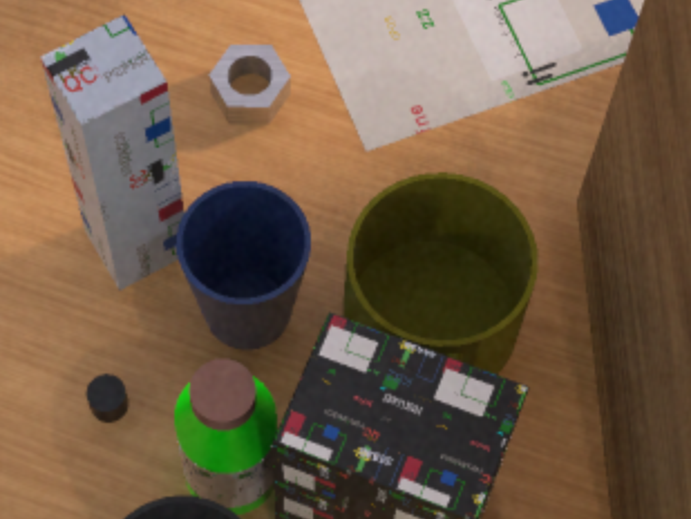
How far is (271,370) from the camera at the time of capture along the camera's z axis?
95.2 centimetres

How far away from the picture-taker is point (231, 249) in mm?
946

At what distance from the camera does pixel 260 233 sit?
93.4cm

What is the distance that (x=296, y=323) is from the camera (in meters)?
0.963

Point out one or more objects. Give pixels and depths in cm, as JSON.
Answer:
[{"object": "cap", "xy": [108, 399], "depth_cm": 92.4}, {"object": "box", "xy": [119, 148], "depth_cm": 83.1}]

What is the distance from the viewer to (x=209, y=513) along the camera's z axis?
2.718 ft

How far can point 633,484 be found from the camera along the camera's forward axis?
0.866 m
